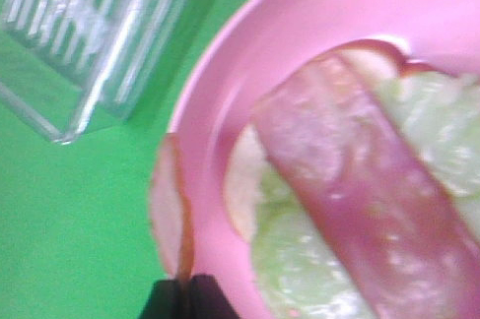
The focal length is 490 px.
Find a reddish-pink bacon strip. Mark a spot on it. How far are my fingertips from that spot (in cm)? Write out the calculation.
Where the fingertips would meet: pixel (176, 314), depth ≈ 12.0 cm
Reddish-pink bacon strip: pixel (384, 216), depth ≈ 17.2 cm
Ahead = object depth − fingertip depth = 17.2 − 12.0 = 5.2 cm
Right of the fingertips ≈ 7.2 cm
Down from the fingertips ≈ -2.1 cm
Total distance = √(ahead² + right² + down²) = √(5.2² + 7.2² + (-2.1)²) = 9.1 cm
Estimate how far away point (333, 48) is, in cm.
18.4
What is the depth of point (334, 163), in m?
0.181
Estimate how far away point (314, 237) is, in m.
0.190
